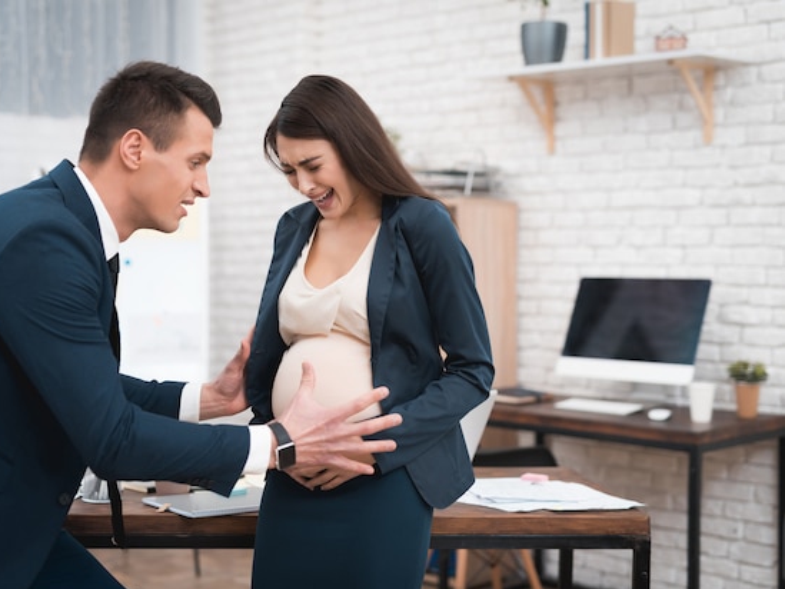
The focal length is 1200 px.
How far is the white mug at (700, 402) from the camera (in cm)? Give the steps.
Endpoints: (701, 381), (701, 423)
Physical size: about 14.3 cm
Size in pixels = 423 - 381 = 42 px
Depth = focal length * physical size / size in pixels = 1200 * 14.3 / 42 = 408.6 cm
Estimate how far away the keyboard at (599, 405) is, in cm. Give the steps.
Endpoints: (556, 402), (641, 410)
Physical size: about 30.8 cm
Size in pixels = sqrt((641 - 556)^2 + (410 - 402)^2) = 85 px
Depth = focal length * physical size / size in pixels = 1200 * 30.8 / 85 = 434.8 cm
